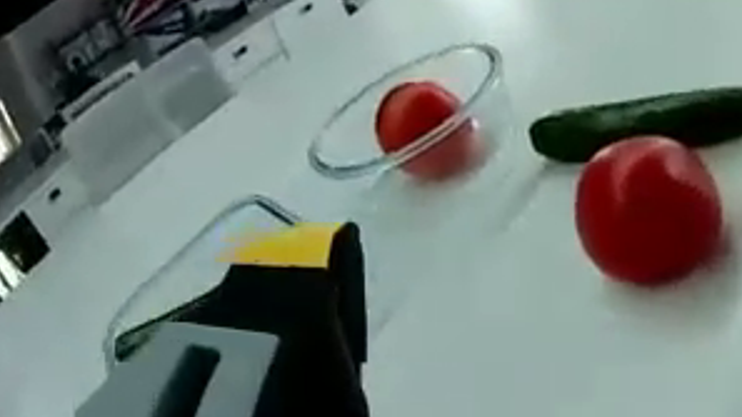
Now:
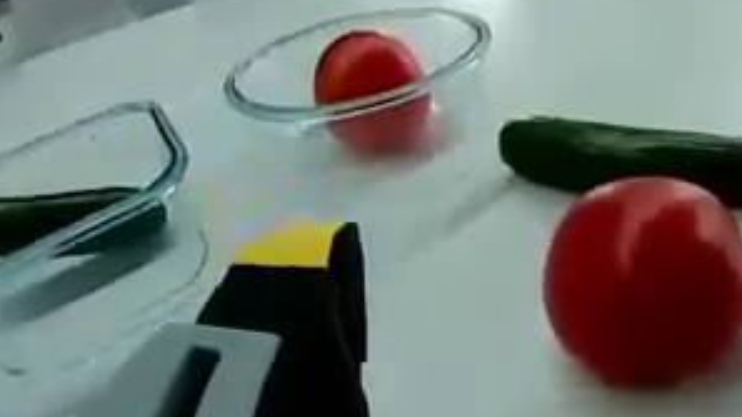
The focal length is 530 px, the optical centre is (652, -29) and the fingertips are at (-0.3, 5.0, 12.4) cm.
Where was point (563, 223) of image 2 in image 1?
[579, 185]
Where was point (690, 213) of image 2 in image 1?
[661, 159]
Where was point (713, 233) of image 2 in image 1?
[680, 171]
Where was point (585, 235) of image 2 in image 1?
[594, 190]
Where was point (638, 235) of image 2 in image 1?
[627, 182]
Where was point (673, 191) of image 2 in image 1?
[648, 145]
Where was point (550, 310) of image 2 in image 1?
[584, 248]
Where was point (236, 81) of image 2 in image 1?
[316, 154]
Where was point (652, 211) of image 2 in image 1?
[634, 163]
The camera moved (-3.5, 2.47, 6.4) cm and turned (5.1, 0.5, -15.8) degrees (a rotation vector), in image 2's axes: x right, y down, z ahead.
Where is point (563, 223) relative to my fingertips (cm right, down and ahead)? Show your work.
Same point in image 1: (579, 185)
Lens distortion: too large to triangulate
Depth: about 15.2 cm
Right of the camera: about -2.8 cm
Down from the camera: about 7.9 cm
Offset = (right, down, depth) - fingertips = (-2.8, 7.9, 15.2) - (-0.3, 5.0, 12.4) = (-2.5, 2.9, 2.8) cm
Between the fingers? no
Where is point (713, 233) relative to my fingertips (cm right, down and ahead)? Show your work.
Same point in image 1: (680, 171)
Lens distortion: too large to triangulate
Depth: about 14.0 cm
Right of the camera: about 1.8 cm
Down from the camera: about 7.6 cm
Offset = (right, down, depth) - fingertips = (1.8, 7.6, 14.0) - (-0.3, 5.0, 12.4) = (2.1, 2.6, 1.6) cm
Between the fingers? no
